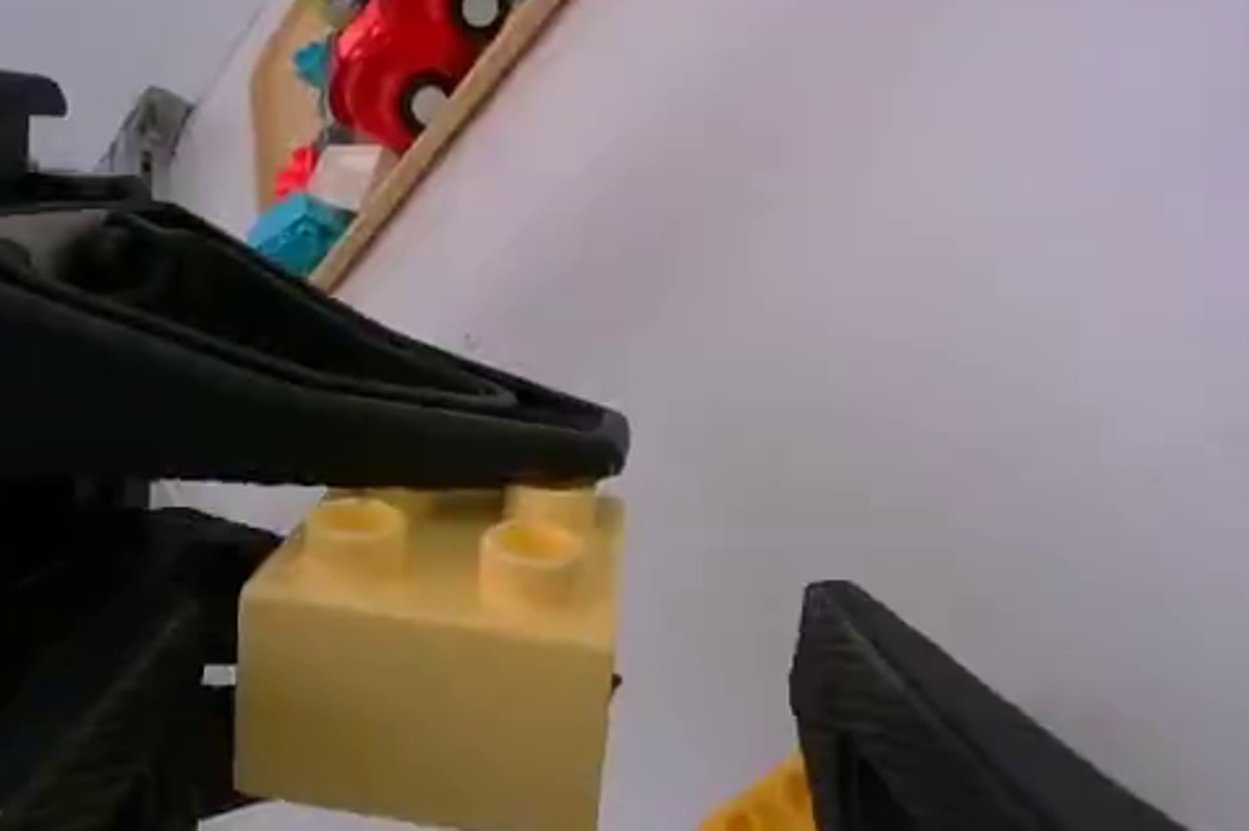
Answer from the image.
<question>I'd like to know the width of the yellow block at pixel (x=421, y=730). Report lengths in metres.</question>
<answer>0.032</answer>
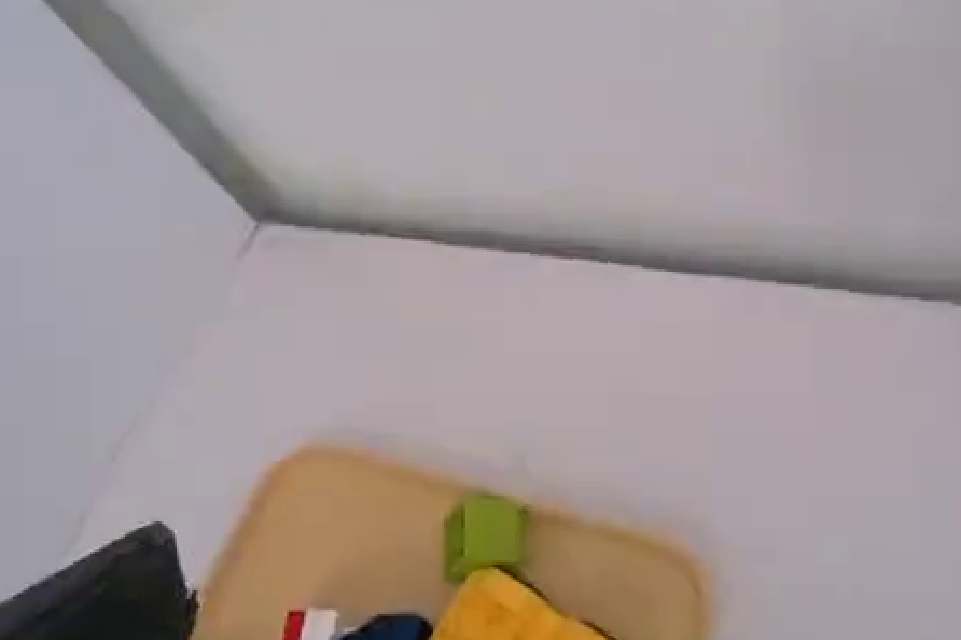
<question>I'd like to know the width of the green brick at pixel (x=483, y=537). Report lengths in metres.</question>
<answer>0.042</answer>
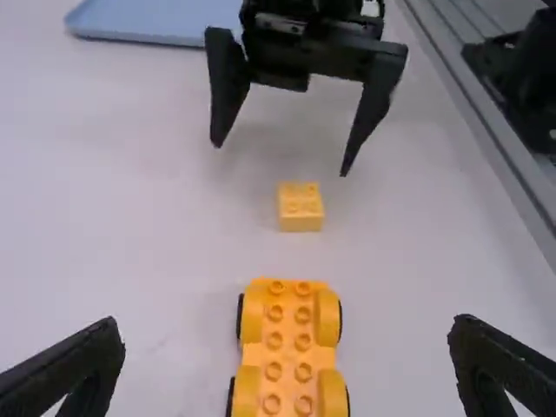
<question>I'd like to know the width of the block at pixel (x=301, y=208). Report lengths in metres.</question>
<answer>0.036</answer>
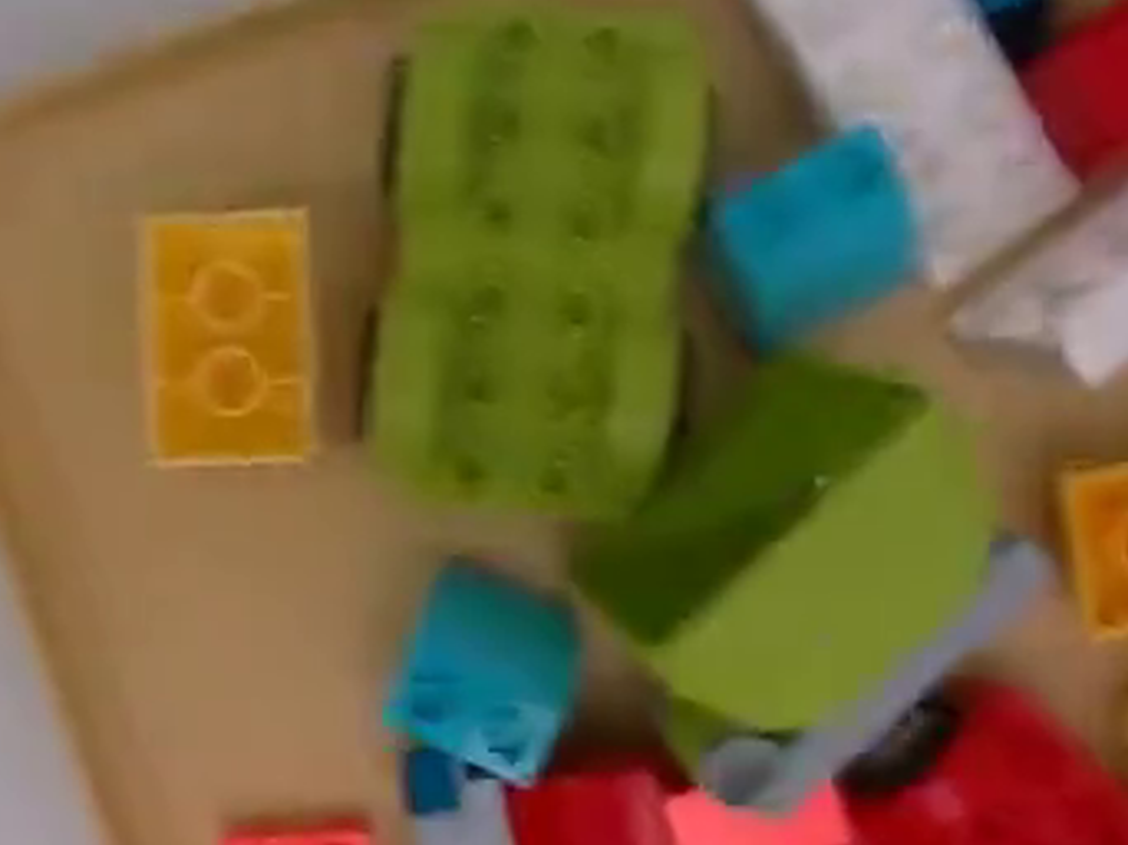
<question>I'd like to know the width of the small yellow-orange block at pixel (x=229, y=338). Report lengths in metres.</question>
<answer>0.032</answer>
